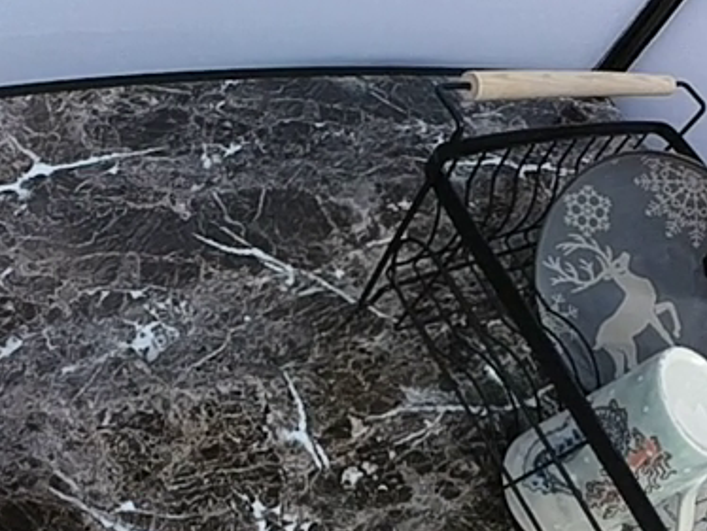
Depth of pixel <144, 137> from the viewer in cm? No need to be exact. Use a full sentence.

Pixel <144, 137> lies at roughly 51 cm from the camera.

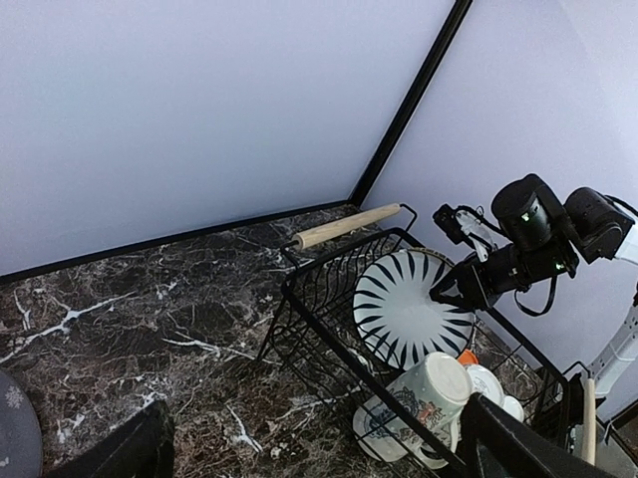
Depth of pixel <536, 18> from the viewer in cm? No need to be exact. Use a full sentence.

Pixel <536, 18> lies at roughly 57 cm from the camera.

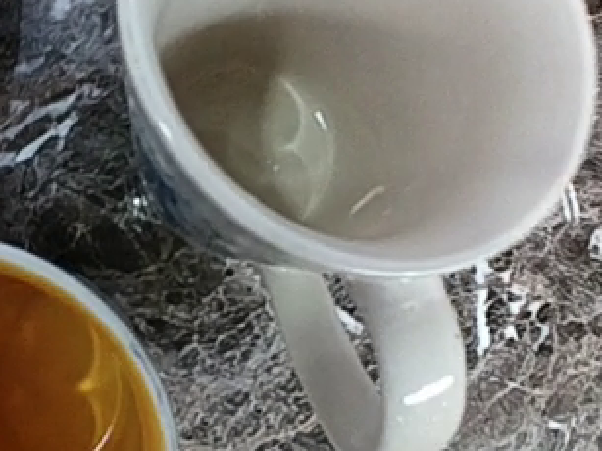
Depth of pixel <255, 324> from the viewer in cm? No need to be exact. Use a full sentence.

Pixel <255, 324> lies at roughly 24 cm from the camera.

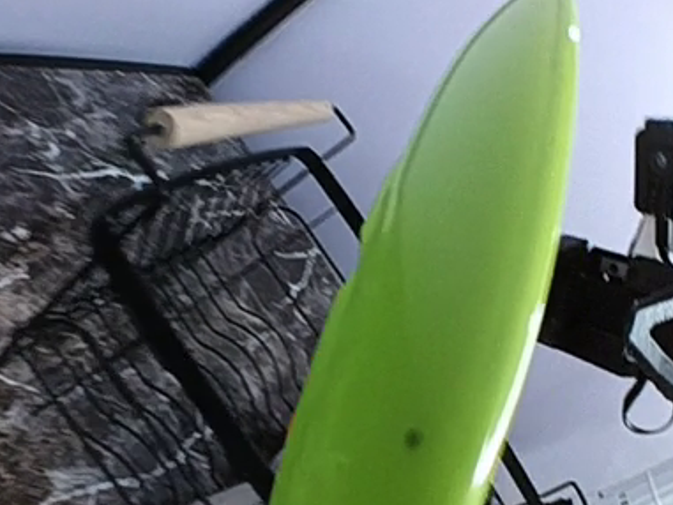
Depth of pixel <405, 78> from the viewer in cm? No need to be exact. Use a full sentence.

Pixel <405, 78> lies at roughly 81 cm from the camera.

